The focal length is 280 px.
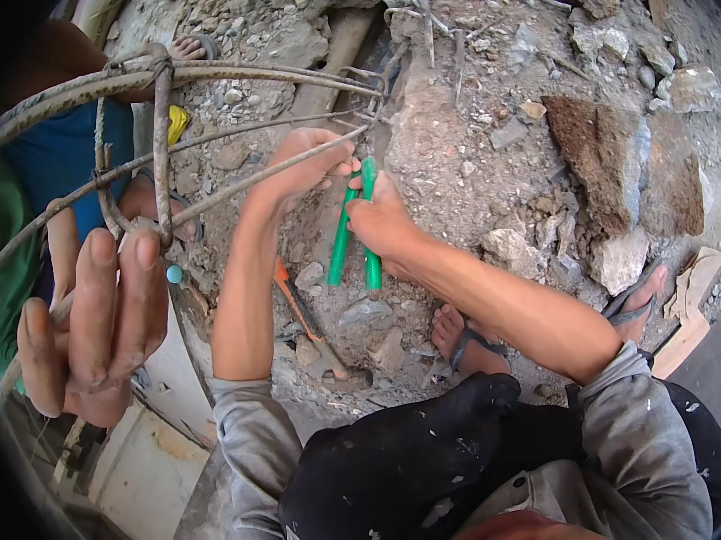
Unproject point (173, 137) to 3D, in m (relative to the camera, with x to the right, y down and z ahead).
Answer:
(-0.409, -0.280, 0.442)

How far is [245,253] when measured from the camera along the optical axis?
0.275 metres

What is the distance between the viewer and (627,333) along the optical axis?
274 millimetres

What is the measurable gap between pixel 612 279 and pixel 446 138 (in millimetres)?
299

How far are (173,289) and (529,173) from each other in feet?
3.453

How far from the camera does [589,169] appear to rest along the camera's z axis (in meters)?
0.209

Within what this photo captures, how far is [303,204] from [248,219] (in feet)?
0.945

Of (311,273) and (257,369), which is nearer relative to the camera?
(257,369)

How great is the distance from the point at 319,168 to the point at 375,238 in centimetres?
10.6

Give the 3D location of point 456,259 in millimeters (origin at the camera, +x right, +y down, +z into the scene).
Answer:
(87, -9, 241)

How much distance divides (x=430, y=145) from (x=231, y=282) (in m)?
0.282

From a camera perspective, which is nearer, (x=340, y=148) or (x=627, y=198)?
(x=627, y=198)

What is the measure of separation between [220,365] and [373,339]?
29.0 centimetres

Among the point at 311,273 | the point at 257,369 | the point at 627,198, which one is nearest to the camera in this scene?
the point at 627,198

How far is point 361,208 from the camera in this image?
27.7 cm

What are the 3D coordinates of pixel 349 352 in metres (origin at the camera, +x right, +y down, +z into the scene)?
(-0.027, 0.181, 0.595)

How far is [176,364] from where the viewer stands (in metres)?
1.270

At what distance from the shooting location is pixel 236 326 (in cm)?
28.3

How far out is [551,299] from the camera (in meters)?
0.208

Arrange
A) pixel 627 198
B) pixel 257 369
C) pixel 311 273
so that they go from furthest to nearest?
pixel 311 273, pixel 257 369, pixel 627 198

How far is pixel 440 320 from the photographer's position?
0.421 meters

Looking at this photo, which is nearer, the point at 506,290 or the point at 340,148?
the point at 506,290

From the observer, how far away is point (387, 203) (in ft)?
0.896
